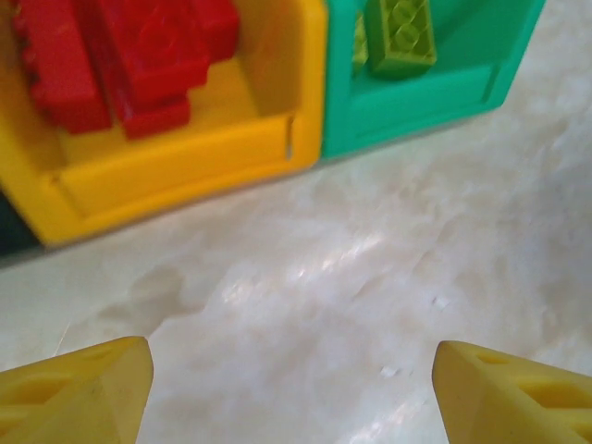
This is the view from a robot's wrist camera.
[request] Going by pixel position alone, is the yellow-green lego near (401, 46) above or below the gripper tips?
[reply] Above
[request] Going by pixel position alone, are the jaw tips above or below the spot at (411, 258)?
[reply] Below
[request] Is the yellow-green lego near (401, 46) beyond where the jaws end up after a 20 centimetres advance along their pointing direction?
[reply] No
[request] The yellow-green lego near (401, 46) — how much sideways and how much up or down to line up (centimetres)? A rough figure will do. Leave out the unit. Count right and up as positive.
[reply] (6, 7)
